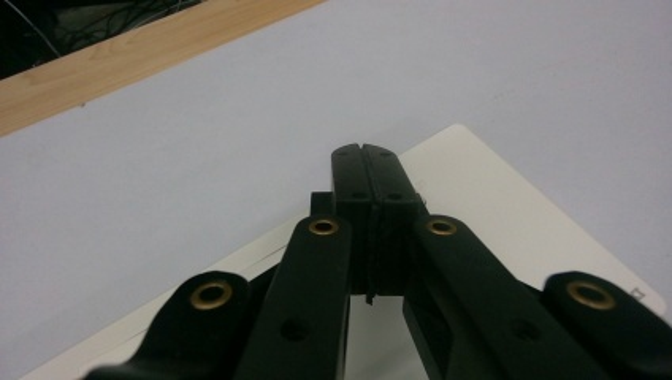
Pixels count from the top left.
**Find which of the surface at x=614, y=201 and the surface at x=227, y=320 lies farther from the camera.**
surface at x=614, y=201

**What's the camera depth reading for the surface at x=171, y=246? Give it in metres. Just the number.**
0.154

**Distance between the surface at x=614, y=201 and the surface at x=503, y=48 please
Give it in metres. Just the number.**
0.104

